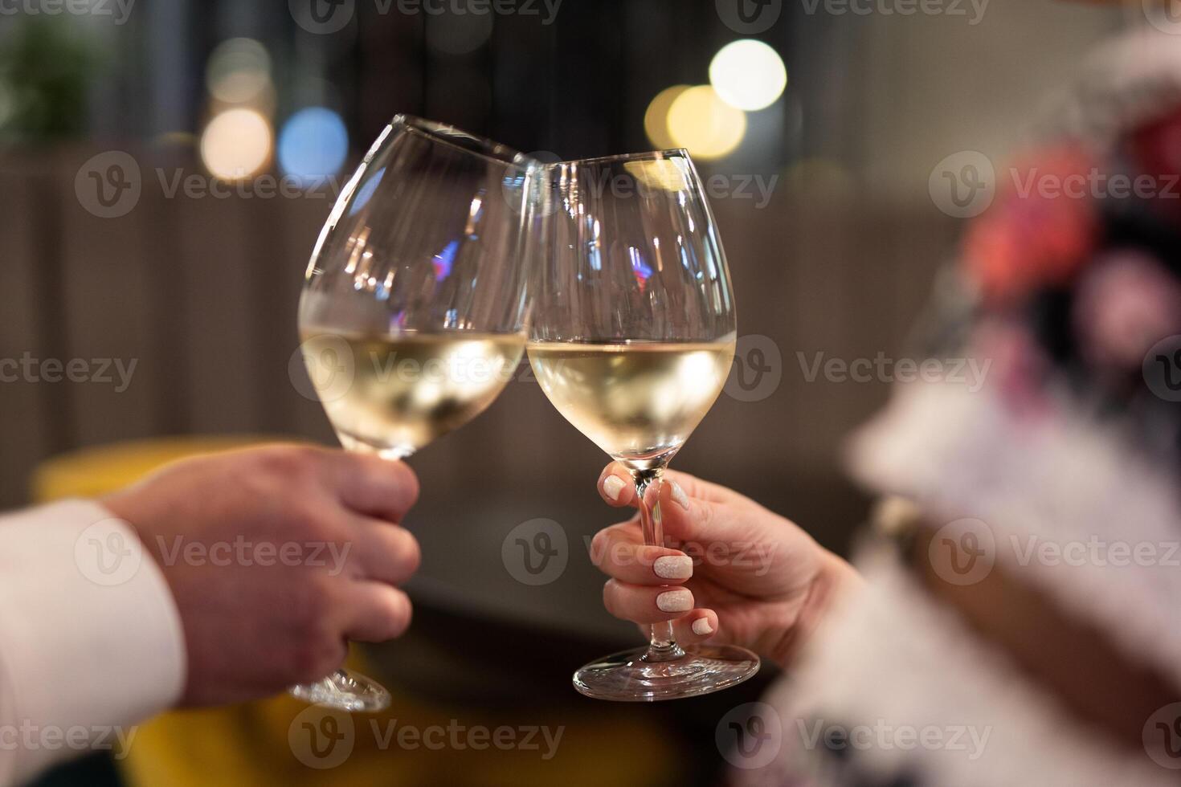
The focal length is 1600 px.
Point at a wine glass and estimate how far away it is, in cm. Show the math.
Location: (414, 303)
Edge pixels: (333, 704), (451, 128)
Span in the image = √((451 − 333)² + (704 − 128)²) = 588 px
Physical span ≈ 22.0 cm
Depth = focal length × physical span / span in the image = 1600 × 22.0 / 588 = 59.9 cm
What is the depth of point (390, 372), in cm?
59.5
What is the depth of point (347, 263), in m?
0.598
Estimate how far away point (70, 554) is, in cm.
53.8
